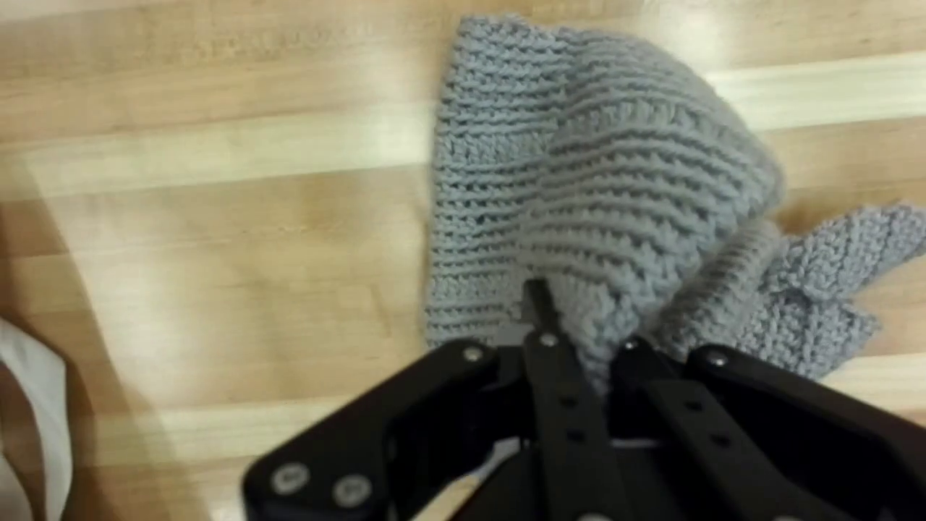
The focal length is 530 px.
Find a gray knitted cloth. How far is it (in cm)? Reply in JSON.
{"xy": [609, 185], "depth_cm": 15.0}
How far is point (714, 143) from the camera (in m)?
0.140
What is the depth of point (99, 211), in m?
0.246
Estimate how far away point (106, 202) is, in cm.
24.5
